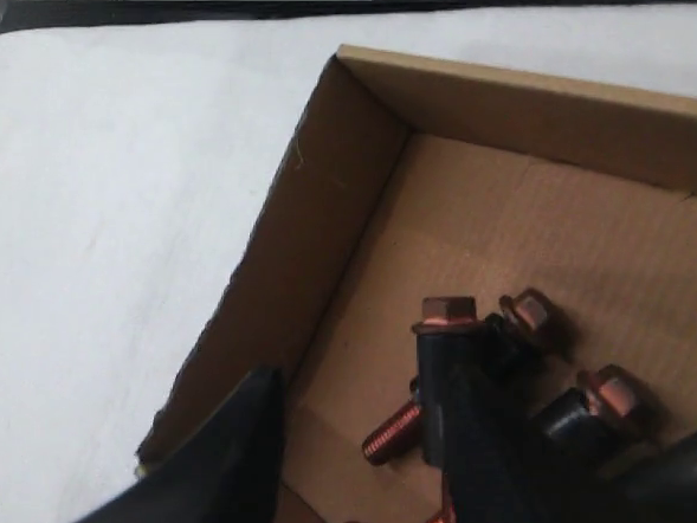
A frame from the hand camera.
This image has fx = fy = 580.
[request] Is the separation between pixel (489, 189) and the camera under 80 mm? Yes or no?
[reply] No.
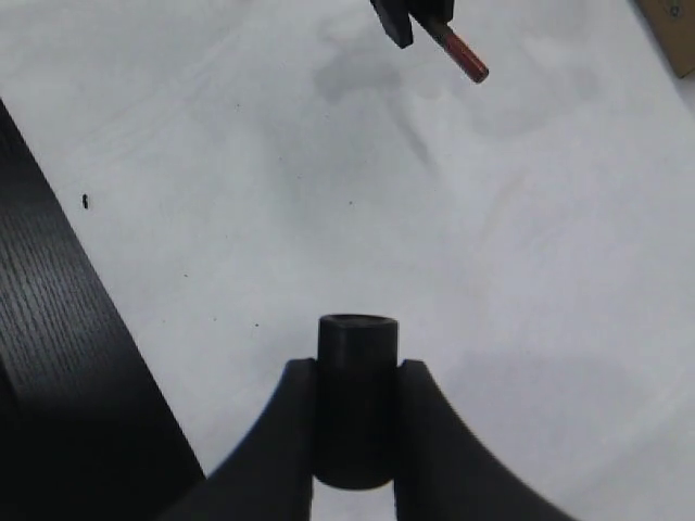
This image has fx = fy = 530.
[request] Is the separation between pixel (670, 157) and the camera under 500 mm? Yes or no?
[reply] Yes.
